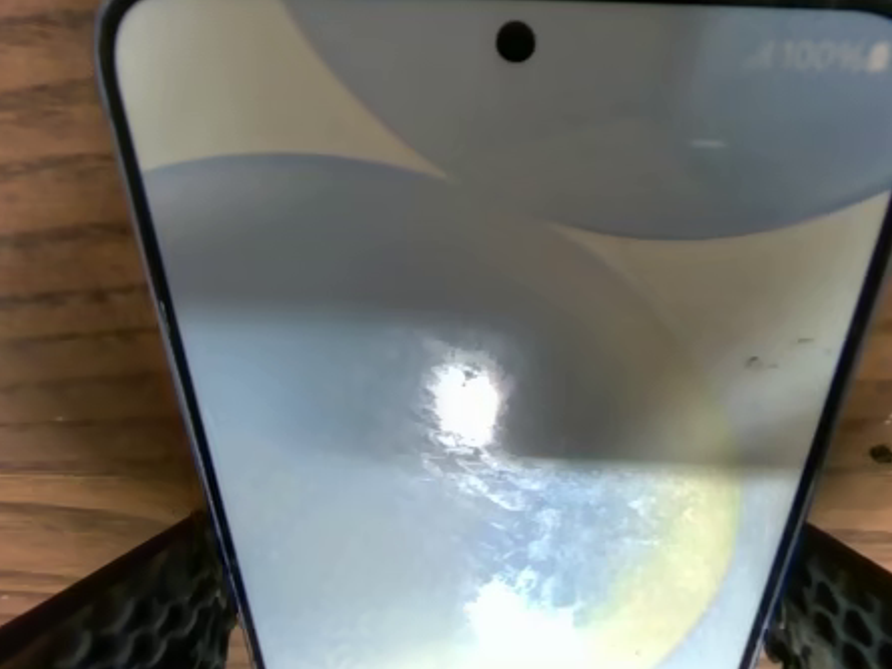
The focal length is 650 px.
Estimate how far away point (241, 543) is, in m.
0.079
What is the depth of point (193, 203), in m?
0.060
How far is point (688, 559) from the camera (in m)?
0.080
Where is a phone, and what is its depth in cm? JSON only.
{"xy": [518, 189], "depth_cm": 5.9}
